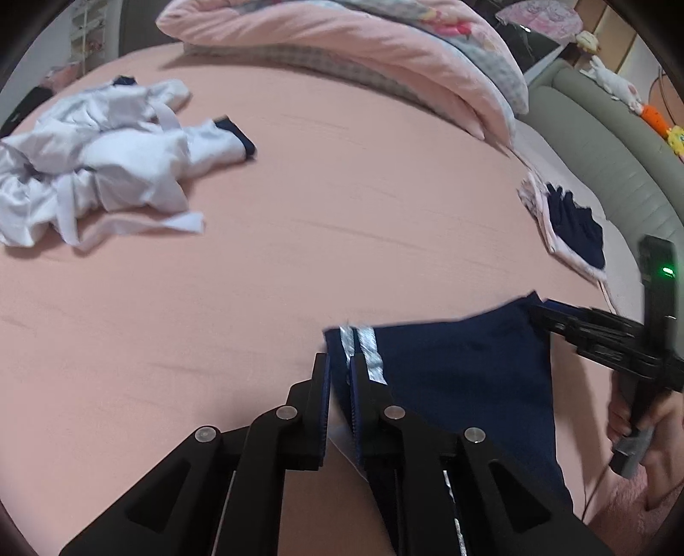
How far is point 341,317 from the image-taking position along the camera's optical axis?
0.162m

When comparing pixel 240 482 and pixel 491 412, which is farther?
pixel 491 412

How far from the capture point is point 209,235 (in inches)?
6.46

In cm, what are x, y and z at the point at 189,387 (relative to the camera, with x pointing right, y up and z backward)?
(-7.8, -5.0, -11.4)

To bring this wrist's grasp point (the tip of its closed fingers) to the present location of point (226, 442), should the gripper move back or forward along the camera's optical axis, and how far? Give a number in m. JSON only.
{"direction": "back", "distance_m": 0.067}

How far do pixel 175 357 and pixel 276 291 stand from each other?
0.073 m

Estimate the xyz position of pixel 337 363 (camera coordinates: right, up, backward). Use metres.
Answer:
(-0.001, -0.040, -0.142)

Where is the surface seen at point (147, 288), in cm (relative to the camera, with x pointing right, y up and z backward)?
(-11.9, 0.1, -13.1)

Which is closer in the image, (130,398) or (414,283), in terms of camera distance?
(130,398)

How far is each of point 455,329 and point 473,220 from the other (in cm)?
16.9

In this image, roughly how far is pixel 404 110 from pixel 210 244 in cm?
48.5

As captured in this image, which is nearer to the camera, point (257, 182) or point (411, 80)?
point (257, 182)

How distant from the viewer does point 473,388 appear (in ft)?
0.483

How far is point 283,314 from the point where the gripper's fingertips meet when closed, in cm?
4.4

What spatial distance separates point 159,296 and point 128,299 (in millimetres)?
23

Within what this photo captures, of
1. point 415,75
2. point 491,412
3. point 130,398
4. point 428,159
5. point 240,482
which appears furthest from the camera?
point 415,75

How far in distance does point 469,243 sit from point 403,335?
0.149 meters

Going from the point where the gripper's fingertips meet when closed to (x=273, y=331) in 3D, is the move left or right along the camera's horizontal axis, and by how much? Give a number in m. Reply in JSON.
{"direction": "left", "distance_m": 0.037}

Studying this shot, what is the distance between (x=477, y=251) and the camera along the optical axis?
0.799 feet

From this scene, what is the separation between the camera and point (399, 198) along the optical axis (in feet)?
0.809

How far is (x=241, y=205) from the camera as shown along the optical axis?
185 mm

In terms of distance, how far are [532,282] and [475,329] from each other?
0.159 m

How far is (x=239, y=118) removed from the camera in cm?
25.8

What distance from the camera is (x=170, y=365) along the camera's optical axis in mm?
116

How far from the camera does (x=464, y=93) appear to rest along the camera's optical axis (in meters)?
0.406

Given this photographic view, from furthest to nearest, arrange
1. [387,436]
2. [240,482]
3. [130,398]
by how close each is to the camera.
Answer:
[130,398], [387,436], [240,482]

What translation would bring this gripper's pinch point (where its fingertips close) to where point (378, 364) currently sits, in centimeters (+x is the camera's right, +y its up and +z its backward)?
(2.3, -0.7, -1.3)
